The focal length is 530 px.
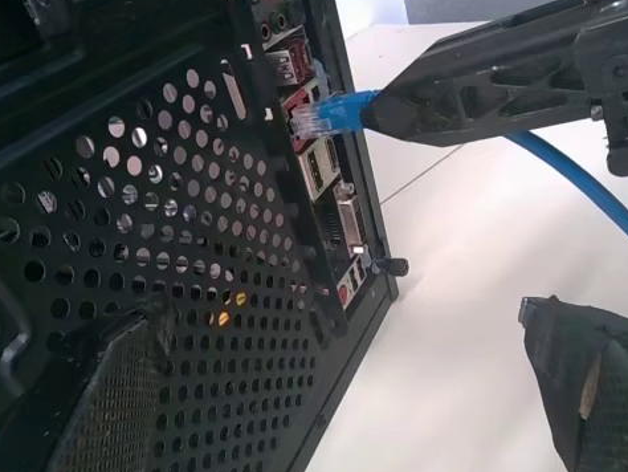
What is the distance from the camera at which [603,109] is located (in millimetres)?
127

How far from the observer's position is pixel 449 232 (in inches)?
12.64

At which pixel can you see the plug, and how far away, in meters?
(319, 110), 0.190 meters

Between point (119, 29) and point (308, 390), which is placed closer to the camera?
point (119, 29)

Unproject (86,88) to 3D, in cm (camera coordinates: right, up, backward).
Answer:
(-5.2, 3.4, -12.0)

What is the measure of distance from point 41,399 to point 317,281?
0.504 feet

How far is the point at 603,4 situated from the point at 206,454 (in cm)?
15.9

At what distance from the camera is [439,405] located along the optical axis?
222 mm

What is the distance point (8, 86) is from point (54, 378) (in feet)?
0.221

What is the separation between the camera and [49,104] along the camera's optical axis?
0.370 feet

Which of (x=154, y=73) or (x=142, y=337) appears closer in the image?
(x=142, y=337)

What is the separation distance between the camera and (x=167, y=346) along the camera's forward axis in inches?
4.00

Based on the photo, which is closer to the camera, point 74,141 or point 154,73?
point 74,141

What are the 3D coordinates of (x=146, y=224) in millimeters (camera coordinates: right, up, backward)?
(-44, 3, -137)

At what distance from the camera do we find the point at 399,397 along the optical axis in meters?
0.231

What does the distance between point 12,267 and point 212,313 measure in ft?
0.214

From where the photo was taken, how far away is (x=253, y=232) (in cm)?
17.7

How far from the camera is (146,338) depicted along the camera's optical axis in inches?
3.52
